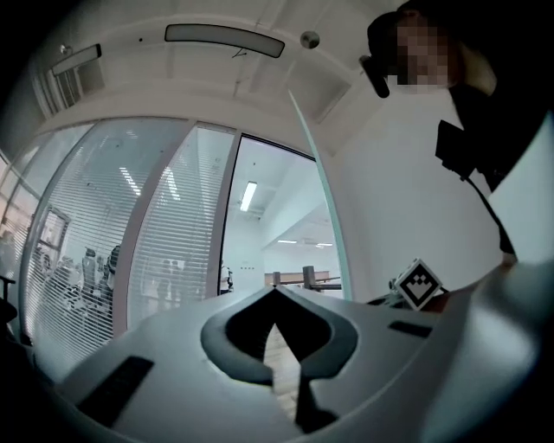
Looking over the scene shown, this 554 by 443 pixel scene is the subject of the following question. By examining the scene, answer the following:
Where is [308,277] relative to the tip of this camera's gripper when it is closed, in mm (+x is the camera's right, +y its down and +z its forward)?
(500, 830, 1841)

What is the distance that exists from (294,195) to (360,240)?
78.60 inches

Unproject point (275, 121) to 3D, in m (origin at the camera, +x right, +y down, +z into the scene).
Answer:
(-0.011, -1.240, 1.381)

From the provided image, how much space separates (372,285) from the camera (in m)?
0.876

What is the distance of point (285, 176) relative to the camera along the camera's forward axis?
3393 mm

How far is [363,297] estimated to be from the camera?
85.0 centimetres

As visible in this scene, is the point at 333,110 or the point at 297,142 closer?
the point at 297,142

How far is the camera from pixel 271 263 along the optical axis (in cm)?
405.6

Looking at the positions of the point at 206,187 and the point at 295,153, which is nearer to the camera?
the point at 206,187

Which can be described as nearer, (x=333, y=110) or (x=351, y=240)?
(x=351, y=240)

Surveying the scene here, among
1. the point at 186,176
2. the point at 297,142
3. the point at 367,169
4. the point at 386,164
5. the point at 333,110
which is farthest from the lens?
the point at 333,110

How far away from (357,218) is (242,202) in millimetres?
2589

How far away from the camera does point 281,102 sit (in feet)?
5.927

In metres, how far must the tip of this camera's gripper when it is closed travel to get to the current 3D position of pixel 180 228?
0.688

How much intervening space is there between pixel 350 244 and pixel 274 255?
3.346 meters

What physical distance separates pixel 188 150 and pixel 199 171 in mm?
231

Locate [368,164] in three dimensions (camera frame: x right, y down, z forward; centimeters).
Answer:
(89.1, -55.6, 106.0)

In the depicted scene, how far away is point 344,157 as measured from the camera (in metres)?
1.346

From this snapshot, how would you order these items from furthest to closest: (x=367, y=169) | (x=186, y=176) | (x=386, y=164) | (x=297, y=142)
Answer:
(x=297, y=142)
(x=367, y=169)
(x=386, y=164)
(x=186, y=176)

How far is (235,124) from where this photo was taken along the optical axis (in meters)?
1.064

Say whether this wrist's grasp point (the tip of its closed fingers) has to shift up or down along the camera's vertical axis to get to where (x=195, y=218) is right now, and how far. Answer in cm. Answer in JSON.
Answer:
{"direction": "up", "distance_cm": 7.1}

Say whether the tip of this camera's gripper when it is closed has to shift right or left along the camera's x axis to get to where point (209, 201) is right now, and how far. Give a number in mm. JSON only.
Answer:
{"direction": "left", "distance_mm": 392}

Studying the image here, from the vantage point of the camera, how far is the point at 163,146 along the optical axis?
68.8 cm

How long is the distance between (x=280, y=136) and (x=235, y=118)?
503 mm

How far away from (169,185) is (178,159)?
0.225m

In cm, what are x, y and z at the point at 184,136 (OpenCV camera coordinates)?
(-72.1, -67.5, 79.4)

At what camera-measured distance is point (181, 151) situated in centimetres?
74.1
